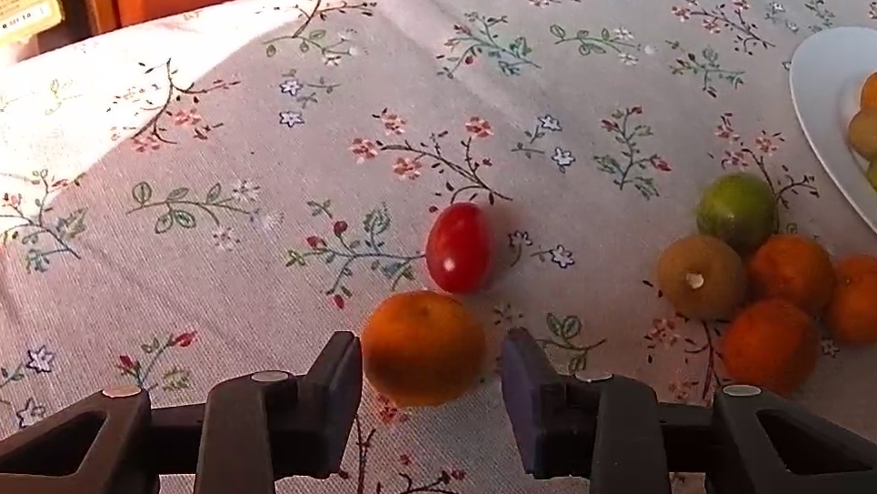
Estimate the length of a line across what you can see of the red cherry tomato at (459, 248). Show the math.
Physical span ≈ 2.1 cm
Edges: (426, 242), (495, 255)
Span in the image = √((495 - 426)² + (255 - 242)²) = 70 px
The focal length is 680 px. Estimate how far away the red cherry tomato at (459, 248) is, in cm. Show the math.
Depth = focal length · physical span / span in the image = 680 · 2.1 / 70 = 20.4 cm
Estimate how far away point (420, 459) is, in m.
0.168
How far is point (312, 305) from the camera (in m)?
0.197
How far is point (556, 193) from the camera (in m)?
0.242
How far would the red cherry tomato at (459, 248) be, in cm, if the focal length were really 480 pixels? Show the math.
Depth = focal length · physical span / span in the image = 480 · 2.1 / 70 = 14.4 cm
